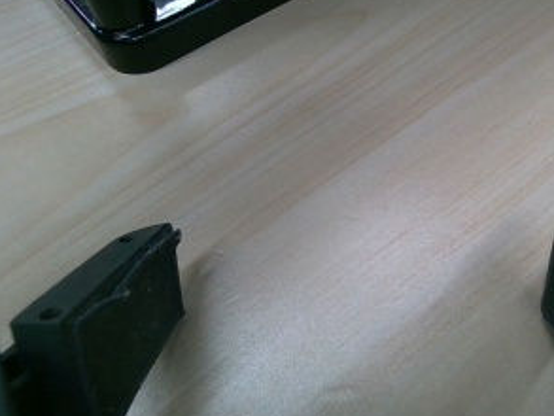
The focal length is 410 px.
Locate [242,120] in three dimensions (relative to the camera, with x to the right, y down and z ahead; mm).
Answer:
(-10, -27, 128)

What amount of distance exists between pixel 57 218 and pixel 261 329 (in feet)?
0.21

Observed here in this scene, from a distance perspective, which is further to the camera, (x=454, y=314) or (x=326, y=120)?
(x=326, y=120)

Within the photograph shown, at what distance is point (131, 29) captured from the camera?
0.13 meters

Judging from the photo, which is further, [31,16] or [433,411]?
[31,16]

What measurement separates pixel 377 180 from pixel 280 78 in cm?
4.8

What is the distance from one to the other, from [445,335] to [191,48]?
119 millimetres

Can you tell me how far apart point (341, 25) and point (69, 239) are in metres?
0.11

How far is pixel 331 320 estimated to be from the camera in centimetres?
9.7

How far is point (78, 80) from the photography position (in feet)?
0.46

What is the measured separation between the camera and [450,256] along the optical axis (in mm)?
101

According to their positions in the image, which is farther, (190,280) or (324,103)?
(324,103)

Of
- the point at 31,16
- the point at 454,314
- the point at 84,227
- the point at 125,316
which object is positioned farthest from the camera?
the point at 31,16

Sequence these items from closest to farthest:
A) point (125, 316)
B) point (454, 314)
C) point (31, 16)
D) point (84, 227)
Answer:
point (125, 316) → point (454, 314) → point (84, 227) → point (31, 16)

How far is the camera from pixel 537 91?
124mm

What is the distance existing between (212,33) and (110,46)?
33 millimetres

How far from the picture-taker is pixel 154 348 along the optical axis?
0.08m

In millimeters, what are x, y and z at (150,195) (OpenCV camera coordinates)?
(-35, -3, 118)

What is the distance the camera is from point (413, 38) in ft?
0.46

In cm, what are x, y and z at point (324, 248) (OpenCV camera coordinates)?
(1.2, 1.1, 10.6)

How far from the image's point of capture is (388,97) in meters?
0.13

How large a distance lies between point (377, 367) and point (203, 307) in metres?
0.04

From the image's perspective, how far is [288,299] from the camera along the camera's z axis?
0.330 ft
